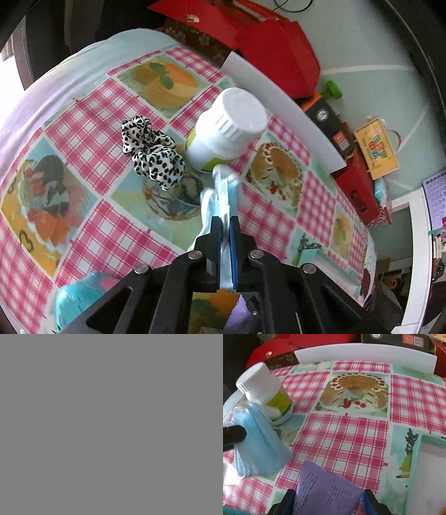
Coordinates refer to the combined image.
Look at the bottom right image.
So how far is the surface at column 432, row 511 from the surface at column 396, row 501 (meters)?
Best guess: 0.046 m.
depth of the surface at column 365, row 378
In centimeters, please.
It's roughly 23.9 cm from the lens.
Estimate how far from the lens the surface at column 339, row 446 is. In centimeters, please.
About 16.3 cm.
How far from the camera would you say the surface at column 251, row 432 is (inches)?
4.9 in or so.
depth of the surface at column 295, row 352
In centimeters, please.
Maybe 37.8 cm.
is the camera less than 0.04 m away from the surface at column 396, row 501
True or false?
False
